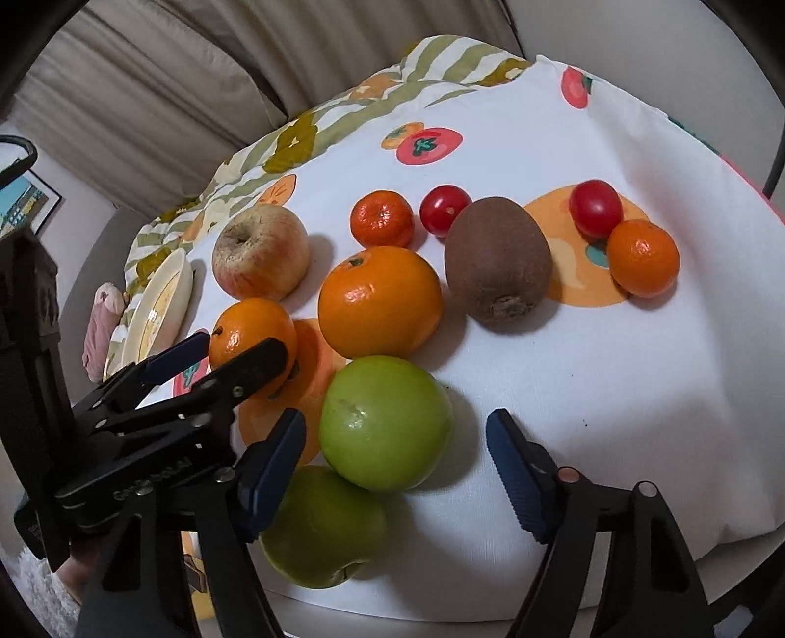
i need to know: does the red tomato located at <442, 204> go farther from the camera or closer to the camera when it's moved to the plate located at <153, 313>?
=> Farther.
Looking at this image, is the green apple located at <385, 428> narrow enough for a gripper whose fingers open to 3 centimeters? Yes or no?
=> No.
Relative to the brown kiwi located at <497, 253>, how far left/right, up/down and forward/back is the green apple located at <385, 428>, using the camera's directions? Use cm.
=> 4.4 centimeters left; 6.2 centimeters down; 2.0 centimeters back.
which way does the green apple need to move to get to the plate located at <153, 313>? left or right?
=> Left.
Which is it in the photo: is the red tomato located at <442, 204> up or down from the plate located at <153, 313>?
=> Up.
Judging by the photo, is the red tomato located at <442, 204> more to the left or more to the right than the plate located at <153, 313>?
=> Right.
